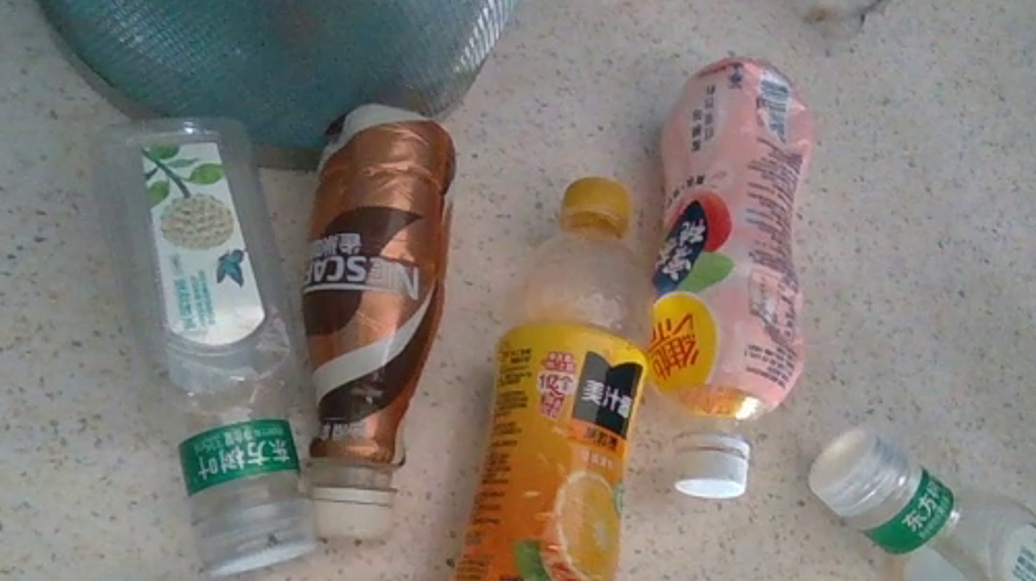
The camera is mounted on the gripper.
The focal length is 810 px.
**Using pixel coordinates with the origin at the top-left corner, does the brown bottle at (369, 313) have a larger x value than the orange bottle at (551, 499)?**
no

**If the photo were read like a map with north at the top, which of the green-labelled bottle at (209, 352) or the pink bottle at (730, 251) would be further north?**
the pink bottle

**Pushing the green-labelled bottle at (209, 352) from its right side in the image, would it travel toward the middle or the edge of the photo?**
the edge

**If the image were flipped only top to bottom, which side of the brown bottle at (369, 313) would the green-labelled bottle at (209, 352) be on, right or left?**
left

**Which is horizontally closer to the right edge of the image, the orange bottle at (551, 499) or the pink bottle at (730, 251)?**
the pink bottle

**In a top-to-bottom list of what's in the photo, would the green-labelled bottle at (209, 352) be placed after the pink bottle at (730, 251)?**
yes

